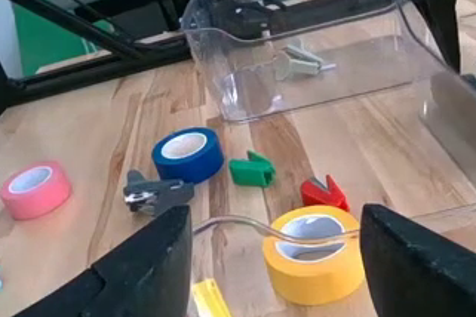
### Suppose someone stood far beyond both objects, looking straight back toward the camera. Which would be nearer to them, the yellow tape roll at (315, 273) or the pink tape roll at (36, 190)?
the pink tape roll

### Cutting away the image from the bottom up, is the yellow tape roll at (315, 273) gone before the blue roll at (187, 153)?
yes

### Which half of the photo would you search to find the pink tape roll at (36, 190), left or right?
left

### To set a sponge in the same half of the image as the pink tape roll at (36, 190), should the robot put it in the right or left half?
left

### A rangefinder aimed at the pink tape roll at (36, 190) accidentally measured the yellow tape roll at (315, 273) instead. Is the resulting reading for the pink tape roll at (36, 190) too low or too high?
too low

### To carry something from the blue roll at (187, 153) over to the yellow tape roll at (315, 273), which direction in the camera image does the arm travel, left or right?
right

